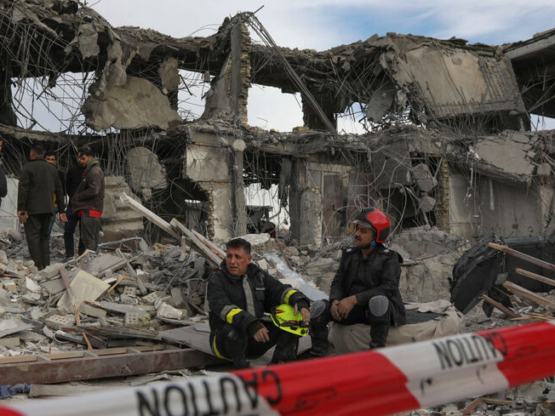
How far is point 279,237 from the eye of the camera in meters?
16.0

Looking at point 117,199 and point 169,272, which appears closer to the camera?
point 169,272

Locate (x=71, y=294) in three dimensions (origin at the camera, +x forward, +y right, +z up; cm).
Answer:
(620, -230, -97)

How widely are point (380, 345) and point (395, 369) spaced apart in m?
2.72

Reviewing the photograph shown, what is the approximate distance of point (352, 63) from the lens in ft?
56.4

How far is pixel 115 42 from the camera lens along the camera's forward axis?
44.8 ft

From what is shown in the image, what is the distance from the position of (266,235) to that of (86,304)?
274 centimetres

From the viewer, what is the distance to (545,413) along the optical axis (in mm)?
3759

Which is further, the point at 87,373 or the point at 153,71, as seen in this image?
the point at 153,71

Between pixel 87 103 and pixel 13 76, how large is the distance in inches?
94.5

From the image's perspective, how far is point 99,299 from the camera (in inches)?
254

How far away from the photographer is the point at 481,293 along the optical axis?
250 inches

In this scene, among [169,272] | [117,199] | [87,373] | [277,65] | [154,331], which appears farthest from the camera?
[277,65]

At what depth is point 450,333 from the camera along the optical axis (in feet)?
15.6

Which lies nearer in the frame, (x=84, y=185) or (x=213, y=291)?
(x=213, y=291)

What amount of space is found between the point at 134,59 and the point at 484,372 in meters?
14.6

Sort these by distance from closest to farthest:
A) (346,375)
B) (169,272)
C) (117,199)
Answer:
(346,375)
(169,272)
(117,199)

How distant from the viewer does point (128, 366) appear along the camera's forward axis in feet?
14.8

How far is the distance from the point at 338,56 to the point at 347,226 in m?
5.39

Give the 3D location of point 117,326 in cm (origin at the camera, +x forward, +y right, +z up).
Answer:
(560, -162, -119)

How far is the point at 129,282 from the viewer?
22.9 feet

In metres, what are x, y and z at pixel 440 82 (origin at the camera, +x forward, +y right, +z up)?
(17.43, 5.00, 3.84)

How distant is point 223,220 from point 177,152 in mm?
2502
